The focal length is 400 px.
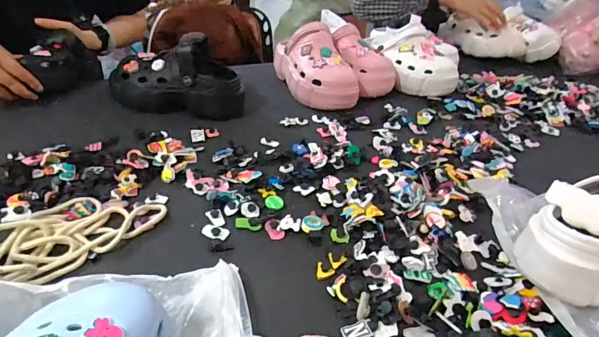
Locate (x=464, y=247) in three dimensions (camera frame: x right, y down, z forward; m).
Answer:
(0.201, 0.096, 0.492)

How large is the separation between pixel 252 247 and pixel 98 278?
0.161 m

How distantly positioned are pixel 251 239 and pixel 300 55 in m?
0.458

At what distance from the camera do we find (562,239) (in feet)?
1.312

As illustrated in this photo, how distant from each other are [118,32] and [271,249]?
78.2 centimetres

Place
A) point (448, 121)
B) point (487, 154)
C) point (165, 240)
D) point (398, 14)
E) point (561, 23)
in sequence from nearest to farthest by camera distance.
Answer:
point (165, 240) < point (487, 154) < point (448, 121) < point (398, 14) < point (561, 23)

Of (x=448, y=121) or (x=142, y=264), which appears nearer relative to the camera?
(x=142, y=264)

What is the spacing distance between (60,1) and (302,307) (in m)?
0.780

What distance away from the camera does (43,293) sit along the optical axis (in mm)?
361

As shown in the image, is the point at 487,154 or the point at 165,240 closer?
the point at 165,240

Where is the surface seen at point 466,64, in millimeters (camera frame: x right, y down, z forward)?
(517, -321, 1246)

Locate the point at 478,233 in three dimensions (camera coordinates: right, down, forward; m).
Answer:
(0.228, 0.083, 0.515)

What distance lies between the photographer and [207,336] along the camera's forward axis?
0.368 m

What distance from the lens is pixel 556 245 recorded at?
1.319 feet

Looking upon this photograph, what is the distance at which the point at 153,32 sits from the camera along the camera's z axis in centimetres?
132.2

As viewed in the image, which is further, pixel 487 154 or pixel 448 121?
pixel 448 121

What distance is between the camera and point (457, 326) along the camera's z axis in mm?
400

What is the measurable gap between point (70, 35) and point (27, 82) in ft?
0.534

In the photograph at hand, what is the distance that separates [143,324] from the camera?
29.2 centimetres

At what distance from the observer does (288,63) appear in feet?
2.764

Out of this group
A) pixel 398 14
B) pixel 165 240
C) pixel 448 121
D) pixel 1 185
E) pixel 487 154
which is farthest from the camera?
pixel 398 14

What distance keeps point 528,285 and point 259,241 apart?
0.298 m

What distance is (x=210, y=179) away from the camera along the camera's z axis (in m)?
0.558
